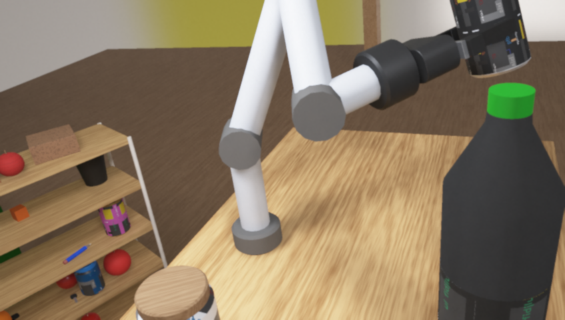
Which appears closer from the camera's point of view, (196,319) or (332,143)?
(196,319)

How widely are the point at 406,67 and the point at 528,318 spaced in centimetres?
27.5

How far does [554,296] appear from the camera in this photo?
57.4cm

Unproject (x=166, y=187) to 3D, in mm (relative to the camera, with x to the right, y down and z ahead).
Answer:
(-626, 150, 2610)

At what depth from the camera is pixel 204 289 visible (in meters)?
0.48

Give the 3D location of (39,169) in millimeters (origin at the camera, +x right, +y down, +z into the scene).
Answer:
(-608, 24, 1207)

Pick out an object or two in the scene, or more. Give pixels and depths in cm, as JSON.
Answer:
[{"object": "bottle", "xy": [500, 217], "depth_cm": 34.1}]

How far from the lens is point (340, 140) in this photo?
1032mm

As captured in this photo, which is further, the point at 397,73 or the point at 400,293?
the point at 400,293

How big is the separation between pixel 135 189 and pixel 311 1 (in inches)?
39.19

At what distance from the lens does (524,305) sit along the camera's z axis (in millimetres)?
374

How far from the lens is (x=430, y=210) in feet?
2.50

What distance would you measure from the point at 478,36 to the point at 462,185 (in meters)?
0.24

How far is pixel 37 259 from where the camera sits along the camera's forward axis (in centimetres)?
136.2

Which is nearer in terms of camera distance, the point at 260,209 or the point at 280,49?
the point at 280,49

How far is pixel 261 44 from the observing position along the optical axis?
0.59 meters

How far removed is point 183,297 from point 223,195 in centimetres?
200.9

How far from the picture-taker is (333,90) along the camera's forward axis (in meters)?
0.52
